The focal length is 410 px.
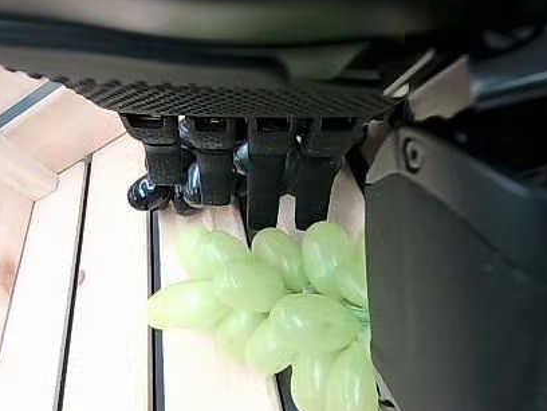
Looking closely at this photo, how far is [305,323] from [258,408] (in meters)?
0.048

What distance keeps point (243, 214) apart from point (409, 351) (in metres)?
0.168

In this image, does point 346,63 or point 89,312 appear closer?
point 346,63

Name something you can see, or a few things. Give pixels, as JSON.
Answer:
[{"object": "green grapes", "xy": [284, 316]}]

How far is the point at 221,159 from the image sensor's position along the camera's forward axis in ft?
0.486

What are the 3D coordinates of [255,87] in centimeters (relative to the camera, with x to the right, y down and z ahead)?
(-0.3, -2.0, 7.0)

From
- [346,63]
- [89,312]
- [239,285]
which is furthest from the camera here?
[89,312]

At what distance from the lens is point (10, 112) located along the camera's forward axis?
1.085 feet

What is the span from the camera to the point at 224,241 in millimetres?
195

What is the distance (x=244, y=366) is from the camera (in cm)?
18.4

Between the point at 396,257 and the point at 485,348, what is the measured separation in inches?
0.94

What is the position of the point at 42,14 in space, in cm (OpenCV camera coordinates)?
(-3.0, -2.5, 5.3)

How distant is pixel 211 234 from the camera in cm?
19.7

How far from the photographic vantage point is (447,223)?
0.067m

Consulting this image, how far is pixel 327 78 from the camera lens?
6.7cm

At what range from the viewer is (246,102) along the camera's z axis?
79mm

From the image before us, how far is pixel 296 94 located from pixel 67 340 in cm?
24.7

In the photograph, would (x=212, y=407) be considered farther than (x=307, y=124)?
Yes
